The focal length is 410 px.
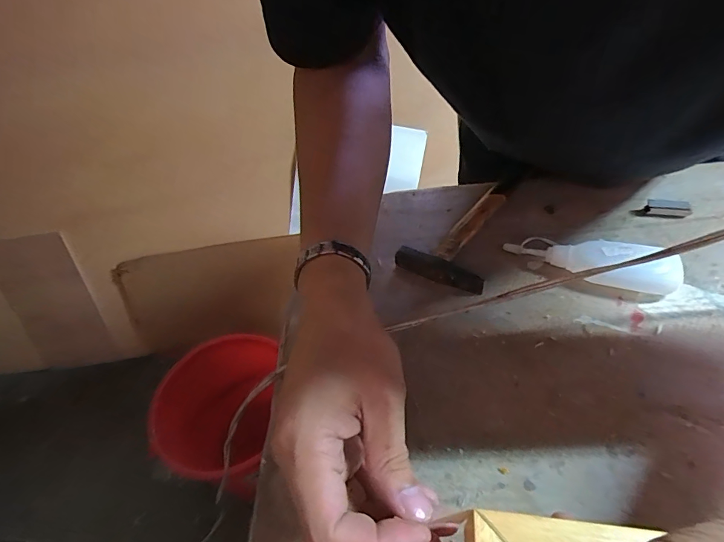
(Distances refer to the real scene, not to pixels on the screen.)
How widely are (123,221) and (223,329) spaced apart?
36.5 cm

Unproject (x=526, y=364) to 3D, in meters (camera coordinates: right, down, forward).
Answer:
(0.113, 0.065, 0.278)

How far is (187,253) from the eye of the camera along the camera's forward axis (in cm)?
107.3

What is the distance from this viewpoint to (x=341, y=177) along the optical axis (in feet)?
0.956

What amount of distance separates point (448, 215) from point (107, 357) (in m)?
1.339

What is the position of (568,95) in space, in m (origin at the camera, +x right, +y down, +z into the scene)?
(0.135, -0.115, 0.273)

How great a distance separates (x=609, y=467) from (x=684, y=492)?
36 millimetres

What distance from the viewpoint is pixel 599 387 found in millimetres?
262

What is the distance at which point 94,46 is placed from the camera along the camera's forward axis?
632mm

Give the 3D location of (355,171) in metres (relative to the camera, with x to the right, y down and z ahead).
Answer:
(-0.005, -0.072, 0.301)

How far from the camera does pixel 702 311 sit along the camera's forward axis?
295 millimetres

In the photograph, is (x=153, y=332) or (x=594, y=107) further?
(x=153, y=332)

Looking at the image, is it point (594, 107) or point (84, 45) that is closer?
point (594, 107)

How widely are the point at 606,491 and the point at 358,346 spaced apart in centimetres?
15.5

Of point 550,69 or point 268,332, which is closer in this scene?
point 550,69

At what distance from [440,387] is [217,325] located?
96.1cm

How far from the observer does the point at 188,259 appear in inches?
42.04

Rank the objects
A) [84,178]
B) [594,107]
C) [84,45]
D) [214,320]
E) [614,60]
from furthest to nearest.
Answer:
[214,320] → [84,178] → [84,45] → [594,107] → [614,60]

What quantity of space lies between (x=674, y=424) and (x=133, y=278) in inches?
46.55

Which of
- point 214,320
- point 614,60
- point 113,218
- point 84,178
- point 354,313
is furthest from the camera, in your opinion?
point 214,320

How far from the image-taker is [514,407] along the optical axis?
257 mm

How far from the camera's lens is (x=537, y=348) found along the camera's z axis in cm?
28.6

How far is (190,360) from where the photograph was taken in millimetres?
903
